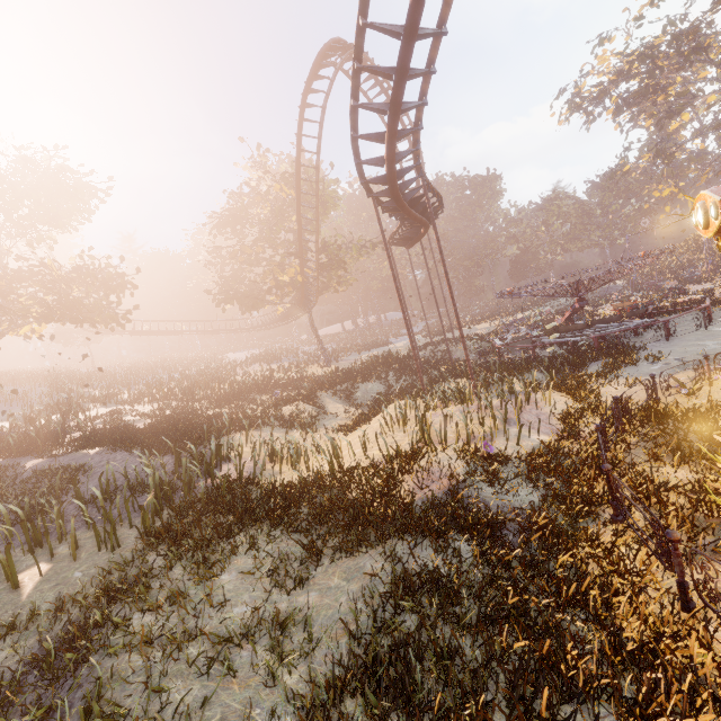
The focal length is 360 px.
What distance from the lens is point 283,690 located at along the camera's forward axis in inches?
167

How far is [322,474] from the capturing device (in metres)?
10.3

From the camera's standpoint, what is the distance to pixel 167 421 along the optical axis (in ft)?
64.5

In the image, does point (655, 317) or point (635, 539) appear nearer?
point (635, 539)

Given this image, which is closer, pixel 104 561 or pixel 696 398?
pixel 104 561

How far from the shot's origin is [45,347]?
2717 inches

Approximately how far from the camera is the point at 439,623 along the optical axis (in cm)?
473

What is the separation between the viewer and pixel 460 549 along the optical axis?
6.04 m

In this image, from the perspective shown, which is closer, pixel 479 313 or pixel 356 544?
pixel 356 544

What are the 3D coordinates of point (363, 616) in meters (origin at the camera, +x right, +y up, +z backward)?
(0.04, -3.78, -5.32)

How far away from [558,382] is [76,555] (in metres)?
16.2

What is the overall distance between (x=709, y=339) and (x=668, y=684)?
670 inches

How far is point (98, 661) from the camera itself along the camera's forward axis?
4.84 m

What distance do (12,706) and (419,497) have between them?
678 cm

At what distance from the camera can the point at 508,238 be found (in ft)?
237

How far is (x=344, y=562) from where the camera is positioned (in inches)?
270

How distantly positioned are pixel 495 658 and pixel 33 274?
2422cm

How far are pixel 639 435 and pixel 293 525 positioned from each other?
362 inches

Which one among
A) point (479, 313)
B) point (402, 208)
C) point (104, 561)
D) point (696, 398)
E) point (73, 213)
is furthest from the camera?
point (479, 313)

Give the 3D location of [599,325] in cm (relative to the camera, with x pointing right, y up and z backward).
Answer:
(1350, 200, -2033)

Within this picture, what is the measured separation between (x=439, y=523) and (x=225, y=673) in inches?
159

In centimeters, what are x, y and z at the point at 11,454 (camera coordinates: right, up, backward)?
(-1572, -424, -1625)

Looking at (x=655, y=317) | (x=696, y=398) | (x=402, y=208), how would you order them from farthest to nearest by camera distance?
1. (x=655, y=317)
2. (x=402, y=208)
3. (x=696, y=398)
